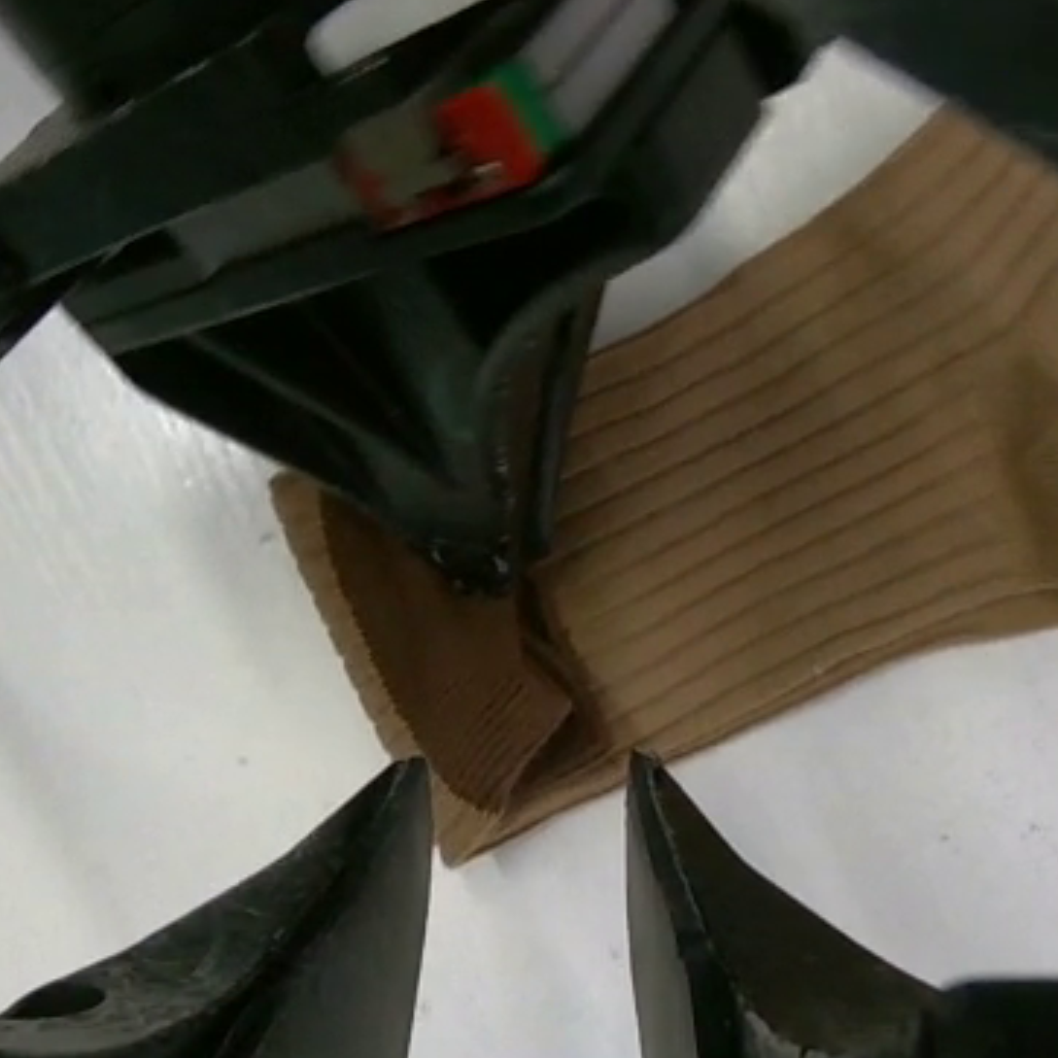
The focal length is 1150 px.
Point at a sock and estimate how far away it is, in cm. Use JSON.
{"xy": [922, 450], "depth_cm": 21.3}
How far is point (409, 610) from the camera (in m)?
0.212
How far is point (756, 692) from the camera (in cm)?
22.3
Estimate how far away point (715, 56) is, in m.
0.099
